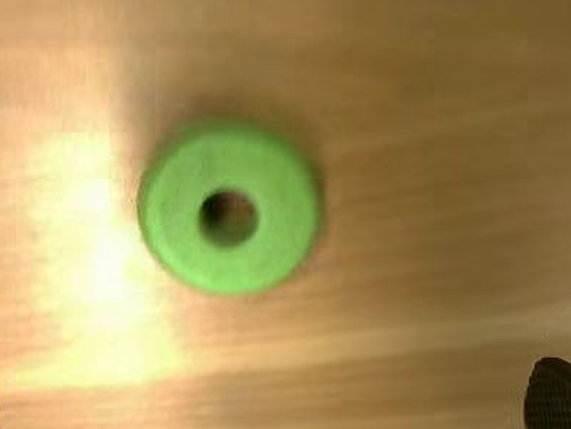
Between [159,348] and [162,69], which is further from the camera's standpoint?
[159,348]

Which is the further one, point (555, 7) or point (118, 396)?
point (118, 396)

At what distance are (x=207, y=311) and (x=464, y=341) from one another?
0.090 metres

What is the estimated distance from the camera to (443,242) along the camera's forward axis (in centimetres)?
19.2

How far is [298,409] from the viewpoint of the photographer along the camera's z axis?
0.206 meters

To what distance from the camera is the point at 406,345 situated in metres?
0.202

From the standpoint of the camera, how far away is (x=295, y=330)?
0.645ft

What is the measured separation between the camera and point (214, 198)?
17.4 cm

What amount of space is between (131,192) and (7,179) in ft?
0.127

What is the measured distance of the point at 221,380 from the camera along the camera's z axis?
7.86 inches

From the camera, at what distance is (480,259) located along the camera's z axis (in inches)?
7.68

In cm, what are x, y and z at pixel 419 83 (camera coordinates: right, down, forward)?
(4.1, -4.0, 17.6)

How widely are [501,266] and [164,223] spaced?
0.374ft

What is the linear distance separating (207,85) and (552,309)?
5.55 inches

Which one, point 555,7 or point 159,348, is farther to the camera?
point 159,348

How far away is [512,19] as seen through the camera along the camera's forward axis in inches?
6.81

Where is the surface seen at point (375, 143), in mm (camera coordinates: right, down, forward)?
(28, -22, 180)
